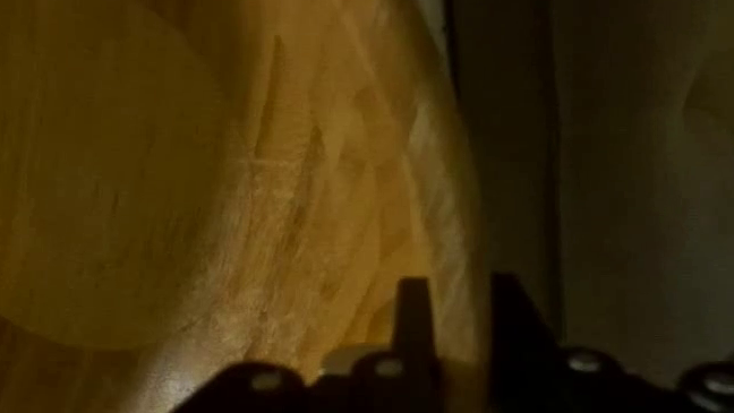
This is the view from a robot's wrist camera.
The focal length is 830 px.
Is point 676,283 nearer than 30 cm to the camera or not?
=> no
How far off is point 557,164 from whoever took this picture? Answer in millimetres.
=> 600 mm
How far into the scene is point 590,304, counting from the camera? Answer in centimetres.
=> 62.0 cm
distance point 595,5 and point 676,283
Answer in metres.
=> 0.205 m
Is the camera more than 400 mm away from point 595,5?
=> yes
